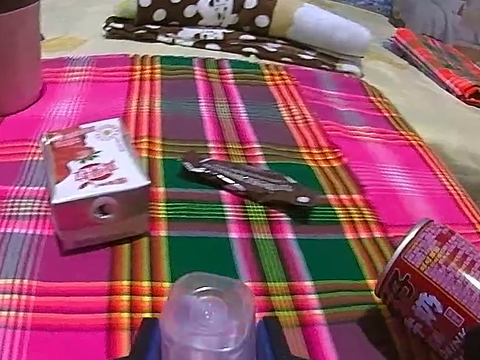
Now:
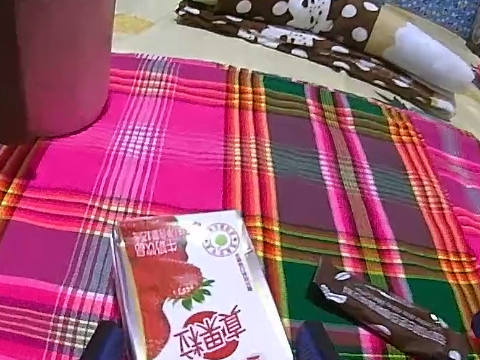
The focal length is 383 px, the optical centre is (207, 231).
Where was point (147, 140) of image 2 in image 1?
[71, 107]
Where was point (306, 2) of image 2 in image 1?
[212, 2]
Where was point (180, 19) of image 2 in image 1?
[107, 34]
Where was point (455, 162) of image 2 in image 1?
[332, 95]
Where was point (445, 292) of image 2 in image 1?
[304, 170]
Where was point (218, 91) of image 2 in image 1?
[124, 71]
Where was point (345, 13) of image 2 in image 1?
[246, 5]
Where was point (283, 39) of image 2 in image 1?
[197, 37]
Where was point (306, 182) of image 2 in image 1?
[187, 116]
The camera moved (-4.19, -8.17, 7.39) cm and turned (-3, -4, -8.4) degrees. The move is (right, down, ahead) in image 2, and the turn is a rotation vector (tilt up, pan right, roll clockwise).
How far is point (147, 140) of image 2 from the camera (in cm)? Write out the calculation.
Match in image 1: (71, 107)
Lens distortion: too large to triangulate
Depth ~ 23.2 cm
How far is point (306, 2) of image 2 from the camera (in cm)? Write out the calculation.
Match in image 1: (212, 2)
Lens distortion: too large to triangulate
Depth ~ 50.9 cm
